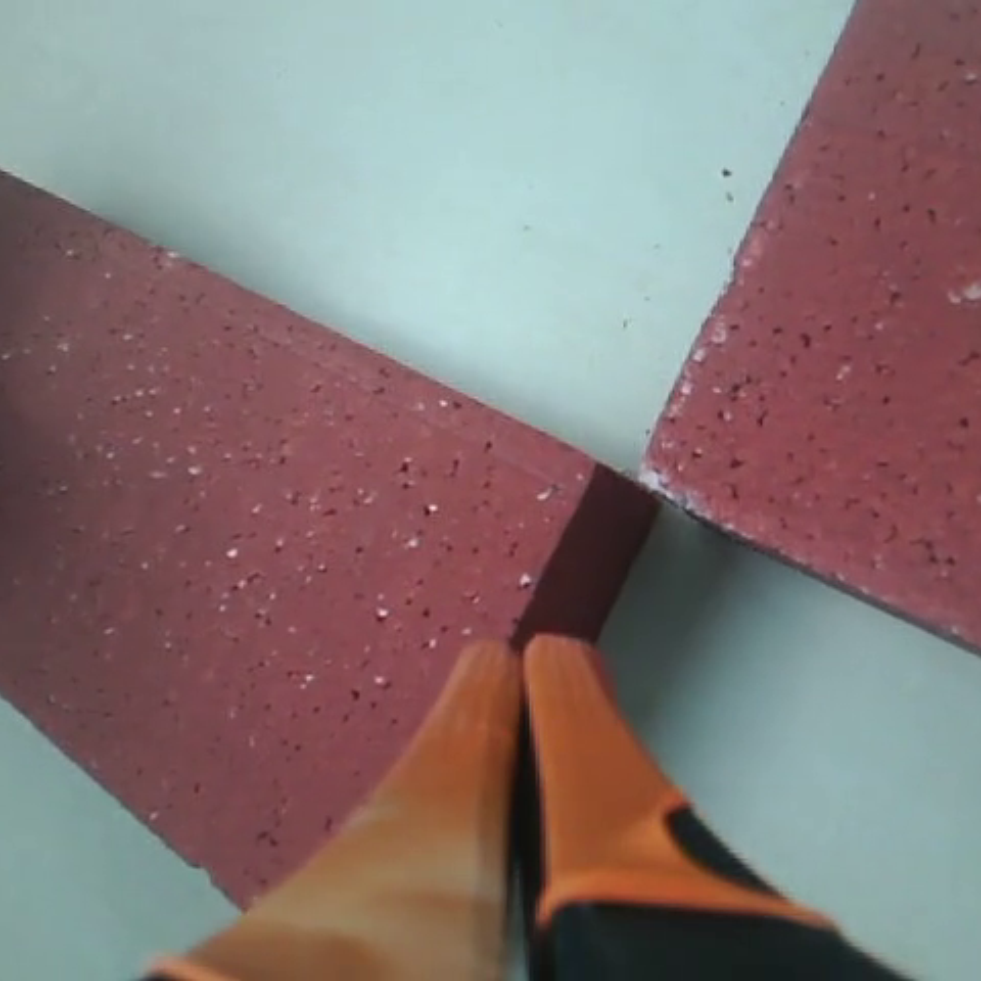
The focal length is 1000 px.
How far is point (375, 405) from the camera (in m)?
0.225
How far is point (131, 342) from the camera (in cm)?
25.9
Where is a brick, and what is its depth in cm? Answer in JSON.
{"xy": [215, 536], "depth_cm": 23.5}
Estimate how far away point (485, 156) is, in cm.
28.9
